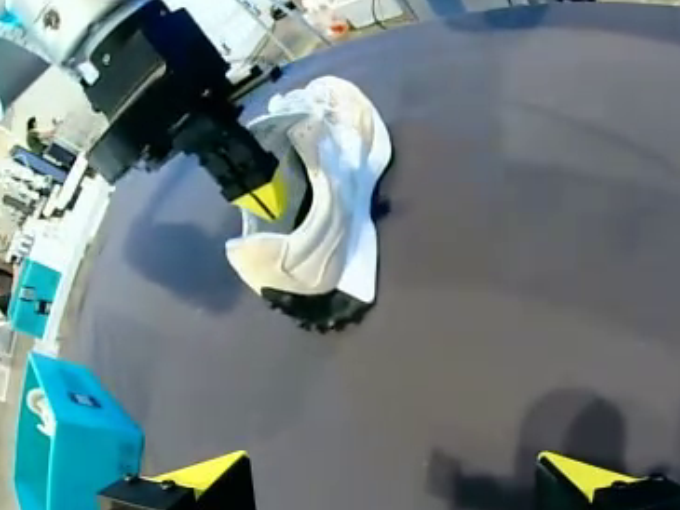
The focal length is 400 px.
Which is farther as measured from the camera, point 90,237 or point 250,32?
point 250,32

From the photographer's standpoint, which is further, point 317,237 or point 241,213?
point 241,213

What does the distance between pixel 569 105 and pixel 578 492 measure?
1.134ft

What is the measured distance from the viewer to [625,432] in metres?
0.178

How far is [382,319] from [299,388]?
0.331 ft

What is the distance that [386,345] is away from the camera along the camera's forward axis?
307 mm

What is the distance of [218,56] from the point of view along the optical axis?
24.0 cm

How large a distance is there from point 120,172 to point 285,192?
13.7 cm

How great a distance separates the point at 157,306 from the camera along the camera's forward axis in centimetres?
56.0

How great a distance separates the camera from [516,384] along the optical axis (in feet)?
0.771

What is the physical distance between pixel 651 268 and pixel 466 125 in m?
0.219

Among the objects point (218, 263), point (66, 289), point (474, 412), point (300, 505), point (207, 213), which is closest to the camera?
point (474, 412)

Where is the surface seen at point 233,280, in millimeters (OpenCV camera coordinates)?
(-128, 28, 462)

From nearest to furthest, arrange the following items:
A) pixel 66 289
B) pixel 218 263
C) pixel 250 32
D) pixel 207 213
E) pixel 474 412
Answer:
pixel 474 412
pixel 218 263
pixel 207 213
pixel 66 289
pixel 250 32

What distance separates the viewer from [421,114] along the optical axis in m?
0.400

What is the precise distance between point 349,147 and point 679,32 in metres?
0.397

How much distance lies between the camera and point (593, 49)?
0.313 m

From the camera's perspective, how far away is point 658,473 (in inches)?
6.00

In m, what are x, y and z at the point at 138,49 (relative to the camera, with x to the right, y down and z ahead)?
(-0.122, -0.125, 0.190)

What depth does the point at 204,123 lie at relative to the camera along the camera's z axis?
244mm

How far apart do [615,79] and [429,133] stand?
201 millimetres

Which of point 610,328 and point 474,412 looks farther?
point 474,412

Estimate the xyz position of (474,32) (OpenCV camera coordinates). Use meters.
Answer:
(0.155, -0.287, 0.420)
